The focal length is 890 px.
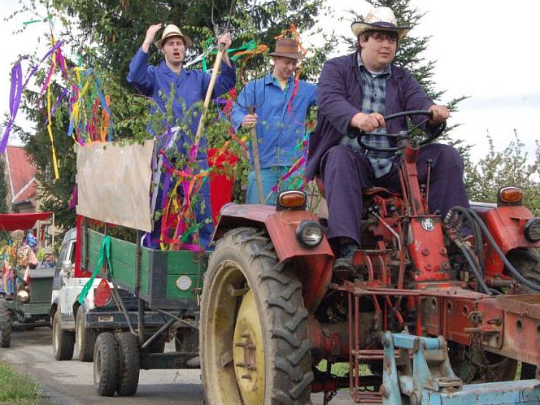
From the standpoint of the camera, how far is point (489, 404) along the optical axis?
3.47 meters

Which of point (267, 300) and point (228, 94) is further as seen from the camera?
point (228, 94)

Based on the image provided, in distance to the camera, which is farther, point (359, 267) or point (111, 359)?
point (111, 359)

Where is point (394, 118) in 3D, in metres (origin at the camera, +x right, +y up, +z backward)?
(0.70, 0.47, -5.01)

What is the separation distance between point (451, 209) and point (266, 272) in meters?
1.04

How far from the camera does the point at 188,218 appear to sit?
23.6 feet

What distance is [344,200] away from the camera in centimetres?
468

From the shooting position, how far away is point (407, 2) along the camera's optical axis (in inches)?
715

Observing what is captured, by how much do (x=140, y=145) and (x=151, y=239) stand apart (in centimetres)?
92

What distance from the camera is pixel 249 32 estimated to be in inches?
308

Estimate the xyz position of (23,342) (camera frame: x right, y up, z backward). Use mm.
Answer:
(-4590, -2617, -16624)

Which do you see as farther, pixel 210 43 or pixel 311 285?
pixel 210 43

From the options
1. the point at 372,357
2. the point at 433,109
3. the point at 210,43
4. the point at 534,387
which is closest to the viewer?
the point at 534,387

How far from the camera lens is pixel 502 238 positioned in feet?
15.4

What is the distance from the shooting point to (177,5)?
18088 millimetres

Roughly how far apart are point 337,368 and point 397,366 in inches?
194

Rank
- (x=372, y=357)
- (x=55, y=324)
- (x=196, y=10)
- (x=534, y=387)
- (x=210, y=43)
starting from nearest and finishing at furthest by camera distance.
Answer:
(x=534, y=387), (x=372, y=357), (x=210, y=43), (x=55, y=324), (x=196, y=10)

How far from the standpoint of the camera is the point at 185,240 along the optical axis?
7389 mm

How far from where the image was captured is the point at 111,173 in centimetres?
767

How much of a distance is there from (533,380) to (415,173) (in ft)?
4.77

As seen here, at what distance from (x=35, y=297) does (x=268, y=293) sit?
12.5m

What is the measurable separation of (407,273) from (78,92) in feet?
14.7

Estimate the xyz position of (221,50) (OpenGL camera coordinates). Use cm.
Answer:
(-39, 124, -727)
